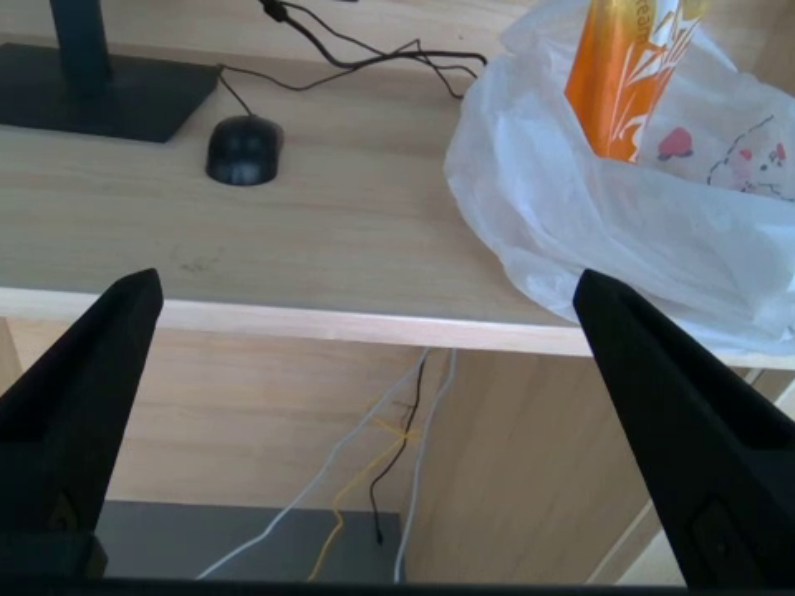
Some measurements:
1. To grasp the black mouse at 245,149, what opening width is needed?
50 mm
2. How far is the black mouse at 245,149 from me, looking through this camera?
369 mm
